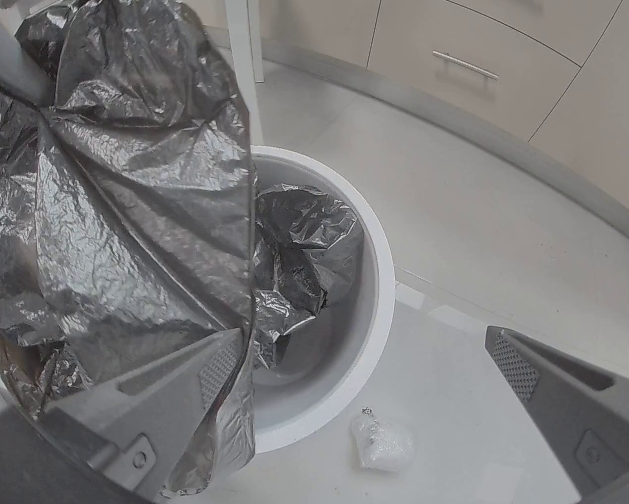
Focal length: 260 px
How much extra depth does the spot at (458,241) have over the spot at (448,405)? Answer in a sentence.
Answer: It's 4.6 inches deeper.
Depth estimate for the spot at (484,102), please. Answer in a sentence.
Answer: It's roughly 17.1 inches from the lens.
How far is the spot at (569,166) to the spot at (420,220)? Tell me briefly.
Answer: Around 16.9 inches, point to point.
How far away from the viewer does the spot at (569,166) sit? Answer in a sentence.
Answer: I'd say 16.2 inches.
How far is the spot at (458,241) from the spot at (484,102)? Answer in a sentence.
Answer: It comes to 13.1 inches.
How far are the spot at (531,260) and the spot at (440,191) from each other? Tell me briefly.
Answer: Roughly 10.2 inches.
